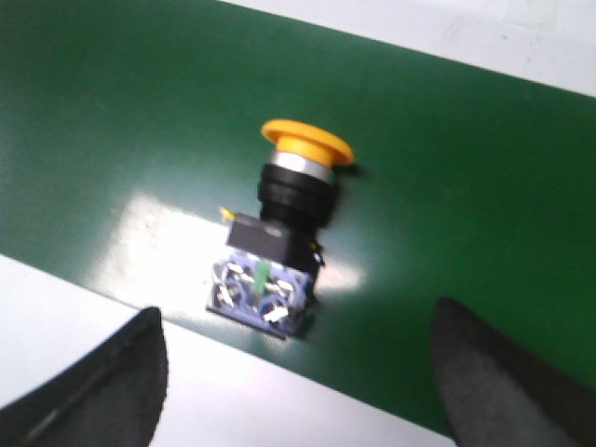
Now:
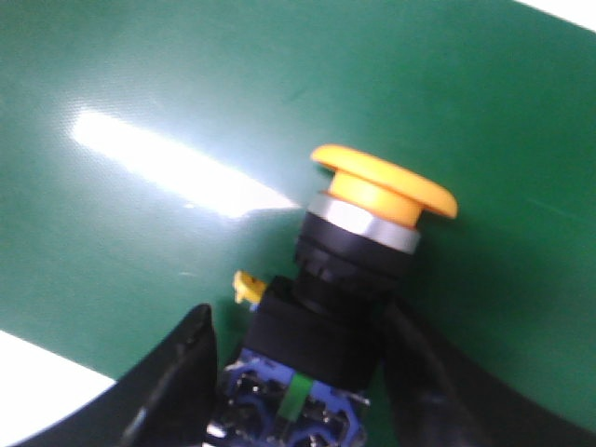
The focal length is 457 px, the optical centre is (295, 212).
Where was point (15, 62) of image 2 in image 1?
[149, 136]
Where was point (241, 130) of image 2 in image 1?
hidden
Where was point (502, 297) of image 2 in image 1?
[491, 266]
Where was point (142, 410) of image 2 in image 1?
on the gripper
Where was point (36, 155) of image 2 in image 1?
[164, 193]
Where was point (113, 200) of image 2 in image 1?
[215, 219]
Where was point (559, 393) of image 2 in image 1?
[543, 333]
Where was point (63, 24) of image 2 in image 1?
[180, 110]
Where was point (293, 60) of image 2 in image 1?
[329, 119]
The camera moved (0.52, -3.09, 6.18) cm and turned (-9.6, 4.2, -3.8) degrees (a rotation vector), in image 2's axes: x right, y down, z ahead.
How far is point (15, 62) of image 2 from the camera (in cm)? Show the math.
In image 1: (149, 136)
Lens distortion: small
Without the rotation = (149, 136) rotated by (9.6, -4.2, 3.8) degrees = (112, 39)
Disparity in x = 112 - 15 = 97 px
Pixels from centre = 112 - 295 = -183 px
Depth = (focal length · move right - pixels from centre · move ahead) / disparity = (457 · 0.52 - (-183) · 6.18) / 97 = (237.64 - (-1130.94)) / 97 = 1368.58 / 97 = 14.1 cm
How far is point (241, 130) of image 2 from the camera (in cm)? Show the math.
In image 1: hidden, so can't triangulate
Estimated depth ≈ 14.0 cm
